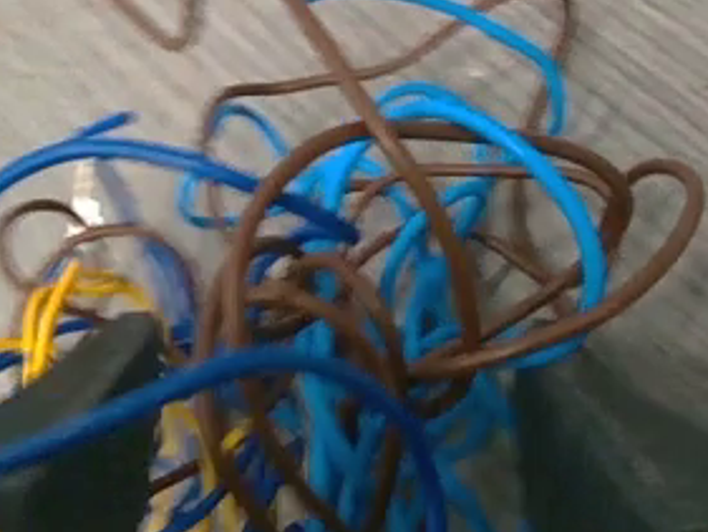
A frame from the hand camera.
how far away is the surface at (154, 334) from the surface at (21, 485)
[m]

about 0.054 meters

Say the depth of the surface at (56, 384). [m]

about 0.116 meters

Which is nearest the camera out of the surface at (21, 485) and the surface at (510, 462)?

the surface at (21, 485)

How far back from the lens is the surface at (34, 470)? [m]

about 0.094 meters

Give me the depth of the surface at (701, 351). [m]

about 0.152 meters

So how far away from us is the surface at (154, 334) in this picture? [m]

about 0.144 meters

